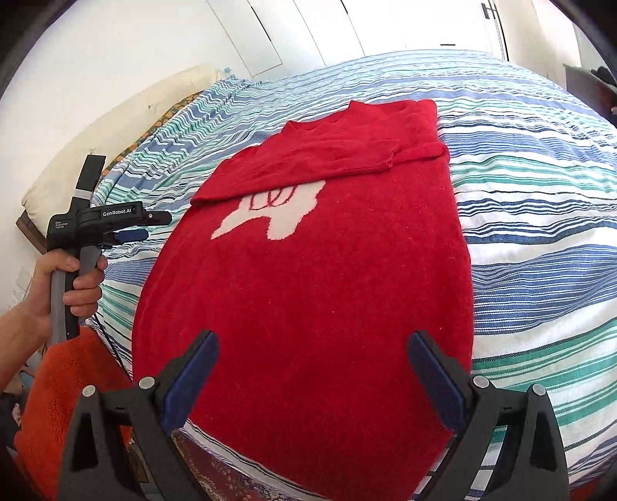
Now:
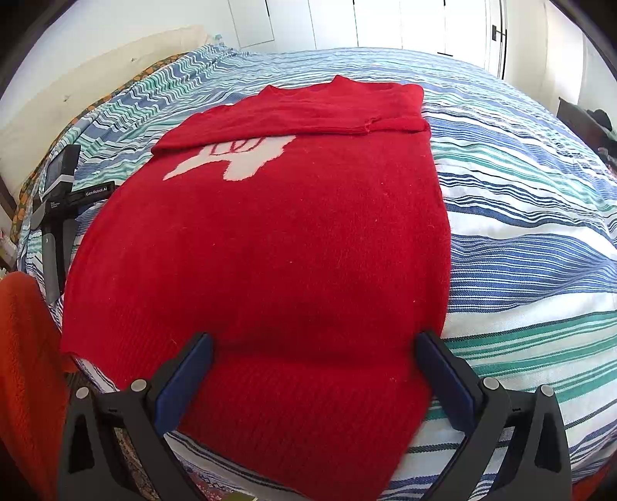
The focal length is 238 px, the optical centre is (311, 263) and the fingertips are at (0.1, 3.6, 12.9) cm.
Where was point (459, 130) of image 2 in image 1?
[475, 144]
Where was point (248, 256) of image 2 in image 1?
[300, 311]
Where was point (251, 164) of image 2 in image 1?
[290, 220]
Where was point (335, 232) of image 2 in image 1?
[367, 283]
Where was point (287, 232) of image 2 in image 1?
[327, 288]
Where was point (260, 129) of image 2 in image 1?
[290, 178]
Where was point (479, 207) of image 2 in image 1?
[497, 234]
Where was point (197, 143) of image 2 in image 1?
[234, 194]
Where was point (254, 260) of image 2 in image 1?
[305, 314]
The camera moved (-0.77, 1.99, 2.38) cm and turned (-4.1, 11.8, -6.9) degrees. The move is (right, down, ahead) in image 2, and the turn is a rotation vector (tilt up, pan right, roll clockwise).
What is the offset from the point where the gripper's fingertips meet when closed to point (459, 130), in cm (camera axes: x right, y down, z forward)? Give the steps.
Same point in image 1: (475, 144)
Lens distortion: too large to triangulate
Depth by eye ~ 20.0 cm
Right of the camera ~ 16.8 cm
Down from the camera ~ -15.1 cm
Offset = (right, down, depth) - fingertips = (16.8, -15.1, 20.0) - (0.1, 3.6, 12.9) = (16.7, -18.7, 7.1) cm
Would closing now pinch that exact spot? no
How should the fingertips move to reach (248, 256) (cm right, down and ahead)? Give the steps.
Same point in image 1: (300, 311)
Lens distortion: small
Corrected for the turn = (300, 311) rotated by (4.1, -11.8, 6.9) degrees = (245, 290)
Disparity in y = 290 - 256 = 34 px
Pixels from centre = 290 - 263 = 27 px
Depth = (focal length * move down - pixels from centre * move ahead) / disparity = (238 * 1.99 - 27 * 2.38) / 34 = (473.62 - 64.26) / 34 = 409.36 / 34 = 12.0 cm
Right of the camera = (x - centre x) * depth / focal length = (248 - 311) * 12.0 / 238 = -3.2 cm
Down from the camera = (y - centre y) * depth / focal length = (256 - 263) * 12.0 / 238 = -0.4 cm
Offset = (right, down, depth) - fingertips = (-3.2, -0.4, 12.0) - (0.1, 3.6, 12.9) = (-3.3, -4.0, -0.9) cm
Would closing now pinch that exact spot? no
